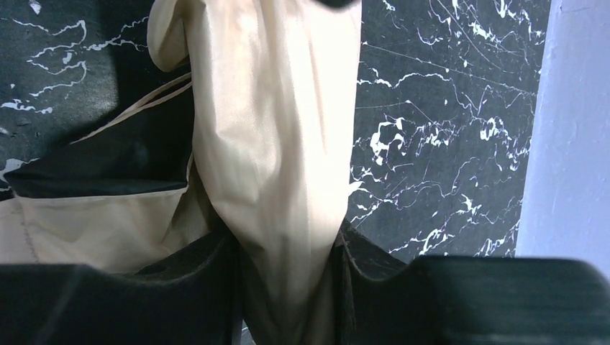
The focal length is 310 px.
Relative to the camera, is point [467, 103] nearer than point [172, 263]? Write 1 for yes and 0 for no.
Answer: 0
What depth does the camera see point [206, 298] at?
Answer: 70 millimeters
Tell me the distance between the camera and point [220, 99].
Answer: 84 millimeters
